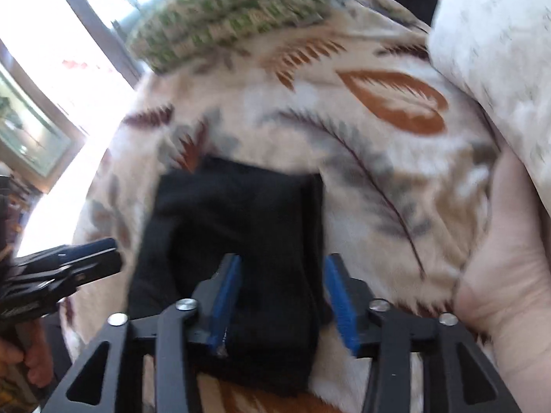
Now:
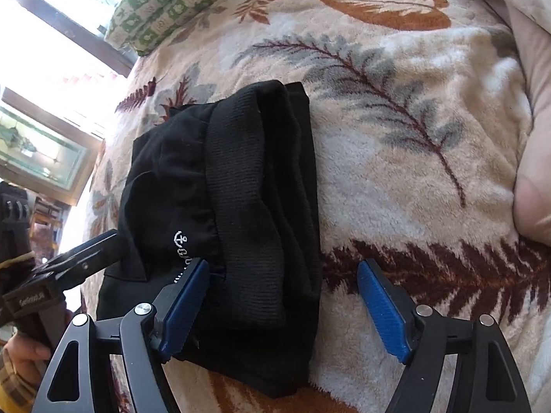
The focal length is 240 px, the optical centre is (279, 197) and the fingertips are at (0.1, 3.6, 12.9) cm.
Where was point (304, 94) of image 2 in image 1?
[322, 181]
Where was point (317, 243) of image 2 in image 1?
[321, 292]
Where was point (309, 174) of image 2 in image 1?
[320, 242]
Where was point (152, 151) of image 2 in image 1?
[189, 199]
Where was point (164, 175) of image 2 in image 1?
[203, 227]
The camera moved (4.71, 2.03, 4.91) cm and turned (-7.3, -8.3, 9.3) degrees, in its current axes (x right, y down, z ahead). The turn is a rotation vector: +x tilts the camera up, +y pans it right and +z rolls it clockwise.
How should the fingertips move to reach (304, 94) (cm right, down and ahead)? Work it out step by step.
Same point in image 1: (322, 181)
Lens distortion: small
Without the rotation = (322, 181) rotated by (7.3, 8.3, -9.3) degrees = (354, 139)
Shift in x = 354 - 304 = 50 px
Pixels from centre = 354 - 279 = 75 px
Depth = (focal length · move right - pixels from centre · move ahead) / shift = (240 · 4.71 - 75 · 4.91) / 50 = (1130.4 - 368.25) / 50 = 762.15 / 50 = 15.2 cm
Right of the camera ≈ 1.7 cm
Down from the camera ≈ -7.0 cm
From the fingertips = (right, down, depth) - fingertips = (1.7, -7.0, 15.2) - (0.1, 3.6, 12.9) = (1.6, -10.6, 2.3) cm
Between the fingers? no
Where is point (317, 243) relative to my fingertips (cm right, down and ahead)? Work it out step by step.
Same point in image 1: (321, 292)
Lens distortion: too large to triangulate
Estimated depth ≈ 12.3 cm
Right of the camera = (x - centre x) · depth / focal length = (317 - 279) · 12.3 / 240 = 1.9 cm
Down from the camera = (y - centre y) · depth / focal length = (243 - 197) · 12.3 / 240 = 2.4 cm
From the fingertips = (right, down, depth) - fingertips = (1.9, 2.4, 12.3) - (0.1, 3.6, 12.9) = (1.8, -1.2, -0.6) cm
Between the fingers? maybe
